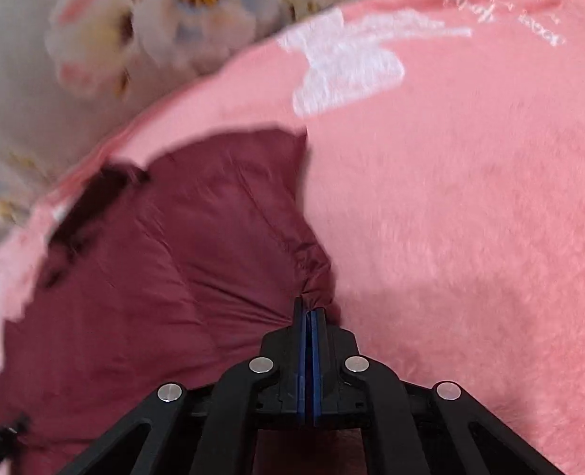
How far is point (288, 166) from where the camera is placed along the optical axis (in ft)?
0.579

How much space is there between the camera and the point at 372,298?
0.383ft

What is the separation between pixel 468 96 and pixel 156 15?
0.406m

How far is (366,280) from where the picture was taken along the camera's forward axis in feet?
0.404

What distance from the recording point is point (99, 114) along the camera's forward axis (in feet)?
1.287

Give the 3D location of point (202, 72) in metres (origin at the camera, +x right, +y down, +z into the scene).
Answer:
(-0.154, -0.272, 0.417)

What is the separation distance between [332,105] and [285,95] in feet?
0.239

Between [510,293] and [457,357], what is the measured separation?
33 millimetres

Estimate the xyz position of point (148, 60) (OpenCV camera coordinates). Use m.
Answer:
(-0.225, -0.268, 0.349)

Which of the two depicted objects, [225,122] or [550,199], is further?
[225,122]

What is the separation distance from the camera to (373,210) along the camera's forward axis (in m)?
0.144

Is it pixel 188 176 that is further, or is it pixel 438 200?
pixel 188 176

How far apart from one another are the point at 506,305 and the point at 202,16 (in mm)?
476

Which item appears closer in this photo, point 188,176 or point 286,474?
point 286,474

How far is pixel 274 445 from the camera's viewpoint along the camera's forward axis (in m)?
0.096

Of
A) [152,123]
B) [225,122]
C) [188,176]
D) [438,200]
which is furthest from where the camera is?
[152,123]

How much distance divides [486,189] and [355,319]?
88 millimetres

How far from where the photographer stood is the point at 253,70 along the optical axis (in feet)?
1.132

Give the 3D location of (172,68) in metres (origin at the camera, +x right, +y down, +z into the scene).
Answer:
(-0.195, -0.267, 0.383)

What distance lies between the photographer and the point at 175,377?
12.5cm

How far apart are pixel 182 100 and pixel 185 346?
0.391 meters

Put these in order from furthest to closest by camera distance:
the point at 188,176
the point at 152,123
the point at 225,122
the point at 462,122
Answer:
the point at 152,123
the point at 225,122
the point at 188,176
the point at 462,122

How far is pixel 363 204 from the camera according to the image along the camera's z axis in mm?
149
